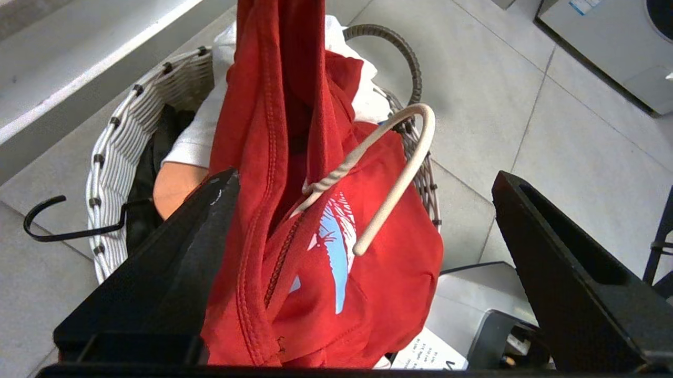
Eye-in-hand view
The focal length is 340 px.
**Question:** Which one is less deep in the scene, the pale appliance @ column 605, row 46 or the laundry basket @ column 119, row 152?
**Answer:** the laundry basket

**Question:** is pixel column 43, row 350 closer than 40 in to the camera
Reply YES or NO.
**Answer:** YES

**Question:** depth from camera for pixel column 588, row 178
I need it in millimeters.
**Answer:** ~1041 mm

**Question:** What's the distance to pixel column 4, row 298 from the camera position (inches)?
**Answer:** ~20.4 in

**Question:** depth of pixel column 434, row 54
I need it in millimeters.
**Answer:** ~1009 mm

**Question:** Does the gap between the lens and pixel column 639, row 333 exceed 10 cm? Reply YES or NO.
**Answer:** NO

